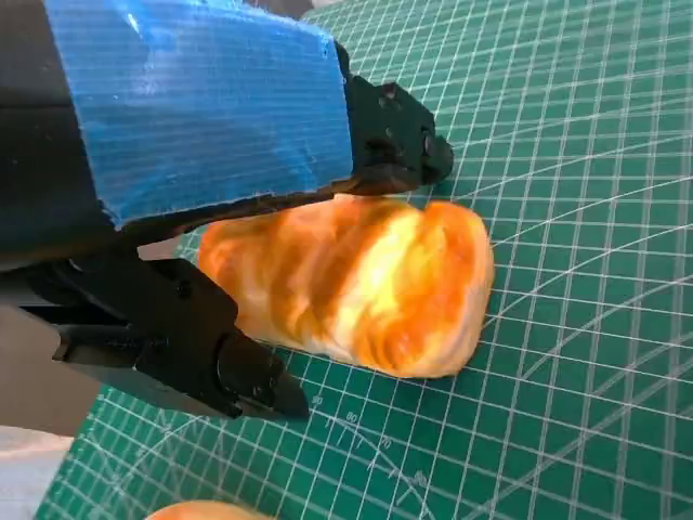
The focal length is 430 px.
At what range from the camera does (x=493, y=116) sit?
186 millimetres

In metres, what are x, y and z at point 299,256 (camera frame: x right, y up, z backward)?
(-0.015, 0.002, -0.135)

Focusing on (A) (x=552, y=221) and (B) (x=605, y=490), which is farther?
(A) (x=552, y=221)

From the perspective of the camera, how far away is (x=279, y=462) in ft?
0.507

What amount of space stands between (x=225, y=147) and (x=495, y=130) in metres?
0.150

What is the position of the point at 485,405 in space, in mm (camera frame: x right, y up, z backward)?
(44, -45, -132)

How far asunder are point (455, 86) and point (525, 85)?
34 millimetres

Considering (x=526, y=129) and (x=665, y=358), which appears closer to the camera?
(x=665, y=358)

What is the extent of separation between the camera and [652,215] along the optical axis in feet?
0.446

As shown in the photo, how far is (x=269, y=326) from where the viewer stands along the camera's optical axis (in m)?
0.144

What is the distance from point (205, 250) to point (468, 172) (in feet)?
0.363

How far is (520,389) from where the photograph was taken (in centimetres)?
13.0

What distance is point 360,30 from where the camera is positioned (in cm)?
27.0

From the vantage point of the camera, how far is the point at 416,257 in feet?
0.398

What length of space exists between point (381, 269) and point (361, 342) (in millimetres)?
22

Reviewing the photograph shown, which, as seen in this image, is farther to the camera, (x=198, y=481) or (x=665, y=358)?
(x=198, y=481)

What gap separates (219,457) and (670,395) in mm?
153

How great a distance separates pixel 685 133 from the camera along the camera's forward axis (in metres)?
0.143

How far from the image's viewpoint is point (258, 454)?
0.160 meters

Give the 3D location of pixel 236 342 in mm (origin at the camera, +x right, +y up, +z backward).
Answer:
(-24, -18, -94)

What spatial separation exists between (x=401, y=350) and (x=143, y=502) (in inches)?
5.39
